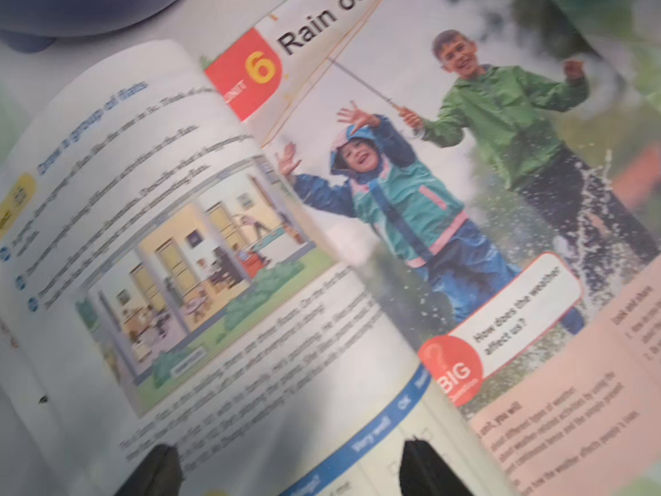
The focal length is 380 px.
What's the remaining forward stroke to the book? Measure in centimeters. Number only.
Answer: 8.8
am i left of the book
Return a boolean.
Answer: True
